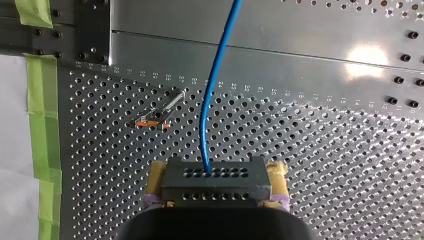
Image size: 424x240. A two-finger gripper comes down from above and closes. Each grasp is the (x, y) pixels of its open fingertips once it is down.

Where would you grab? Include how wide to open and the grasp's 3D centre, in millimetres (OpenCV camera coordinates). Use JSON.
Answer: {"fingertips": [[156, 137], [158, 97]], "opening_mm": 46, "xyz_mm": [-62, -12, 331]}

